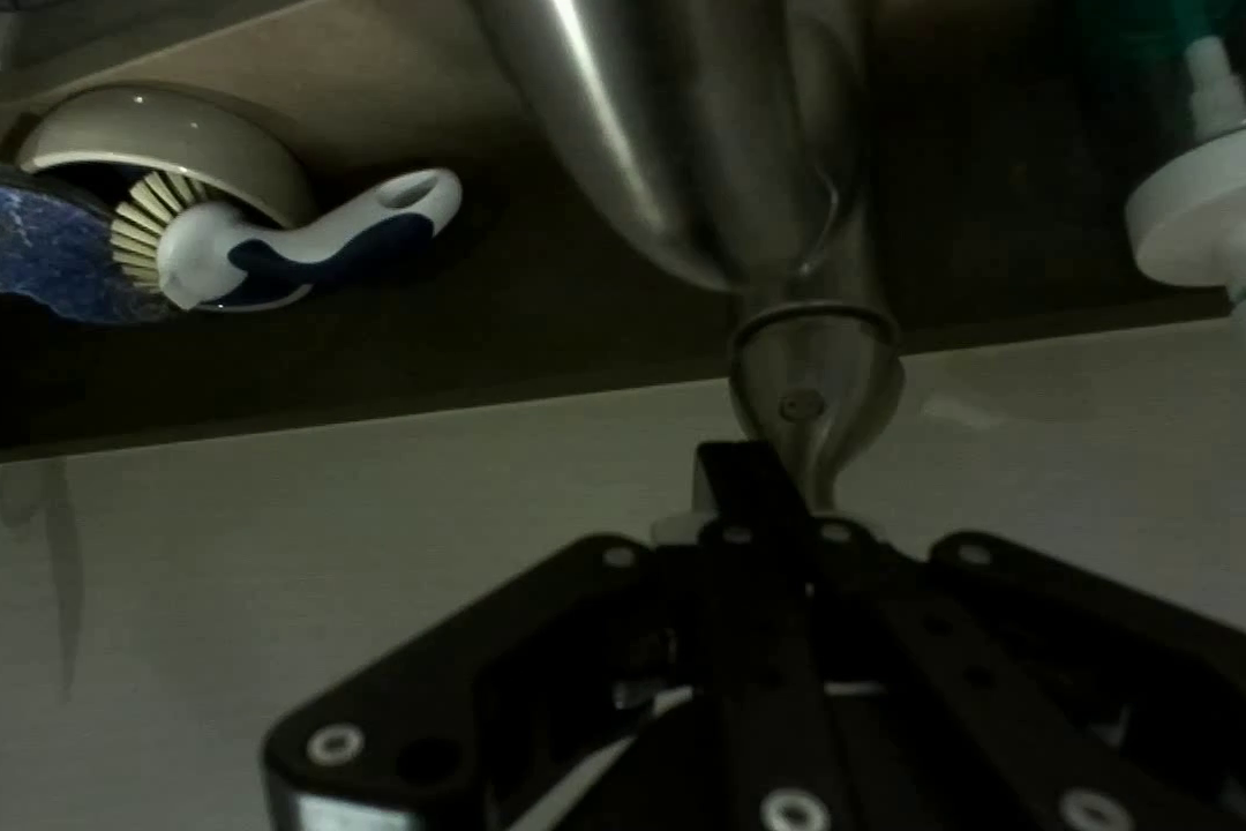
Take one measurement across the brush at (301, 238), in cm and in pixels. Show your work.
Real size ≈ 13.9 cm
Edge pixels: (111, 240), (432, 237)
Size in the image = √((432 - 111)² + (240 - 237)²) = 321 px
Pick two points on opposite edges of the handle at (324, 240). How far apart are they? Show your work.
Real size ≈ 10.4 cm
Edge pixels: (237, 268), (460, 199)
Size in the image = √((460 - 237)² + (268 - 199)²) = 233 px
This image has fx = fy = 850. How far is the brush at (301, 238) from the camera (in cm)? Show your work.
Depth = focal length · real size / size in the image = 850 · 13.9 / 321 = 36.8 cm
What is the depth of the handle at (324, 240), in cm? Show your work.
Depth = focal length · real size / size in the image = 850 · 10.4 / 233 = 37.9 cm
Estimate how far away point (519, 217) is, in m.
0.407
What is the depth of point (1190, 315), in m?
0.301
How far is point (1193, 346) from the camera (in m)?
0.305
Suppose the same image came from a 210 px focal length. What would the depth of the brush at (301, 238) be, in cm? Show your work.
Depth = focal length · real size / size in the image = 210 · 13.9 / 321 = 9.1 cm
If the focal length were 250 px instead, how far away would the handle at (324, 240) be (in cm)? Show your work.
Depth = focal length · real size / size in the image = 250 · 10.4 / 233 = 11.2 cm
